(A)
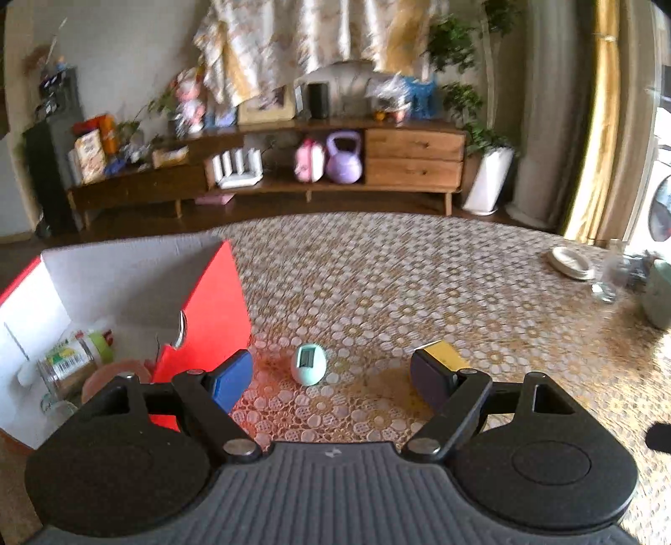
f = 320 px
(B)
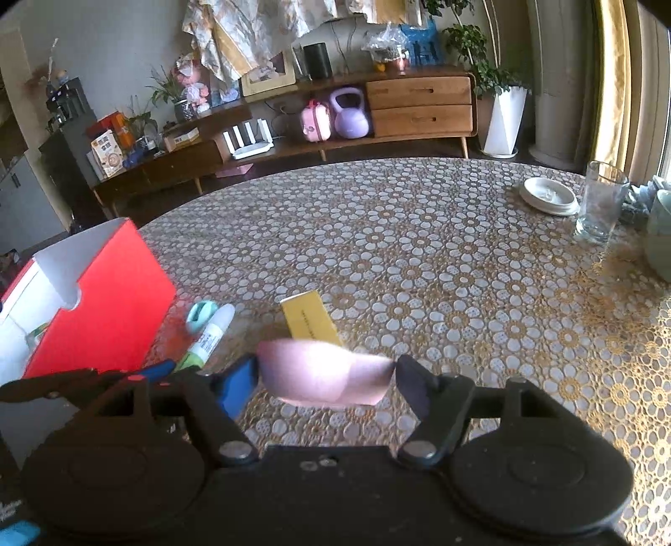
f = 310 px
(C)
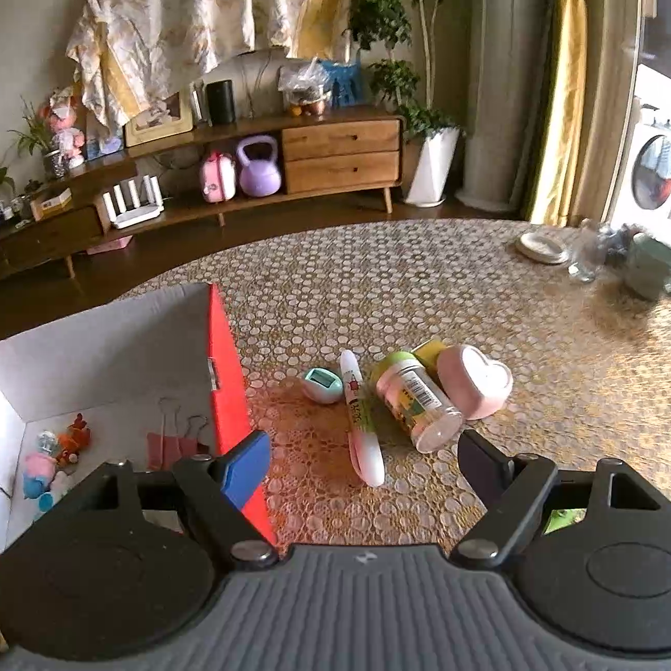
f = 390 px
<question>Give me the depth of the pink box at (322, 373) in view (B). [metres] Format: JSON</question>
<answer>{"estimate_m": 0.121}</answer>
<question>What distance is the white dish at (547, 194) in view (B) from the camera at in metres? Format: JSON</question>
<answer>{"estimate_m": 0.309}</answer>
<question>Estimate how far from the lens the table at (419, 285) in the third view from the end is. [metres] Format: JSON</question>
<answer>{"estimate_m": 0.362}</answer>
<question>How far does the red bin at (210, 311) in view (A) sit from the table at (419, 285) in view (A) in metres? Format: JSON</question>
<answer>{"estimate_m": 0.243}</answer>
